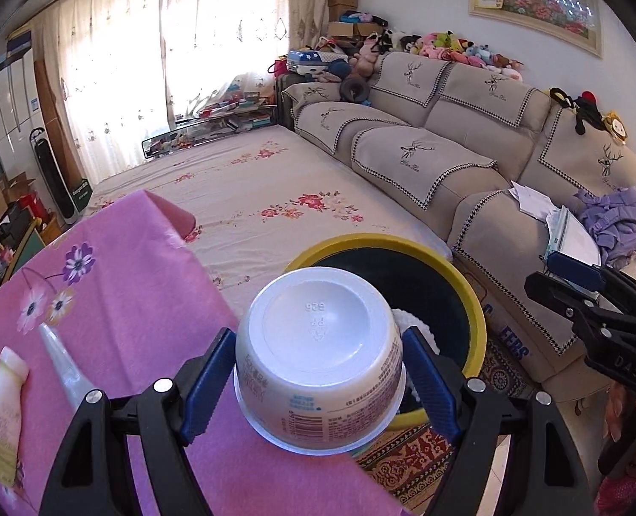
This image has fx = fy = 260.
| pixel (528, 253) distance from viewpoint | 0.67 m. |
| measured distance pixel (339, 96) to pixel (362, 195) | 1.09 m. |
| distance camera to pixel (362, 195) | 1.29 m. |
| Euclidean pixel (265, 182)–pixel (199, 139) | 1.14 m. |
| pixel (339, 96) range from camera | 1.79 m. |
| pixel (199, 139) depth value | 1.97 m. |
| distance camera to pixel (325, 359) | 0.08 m. |
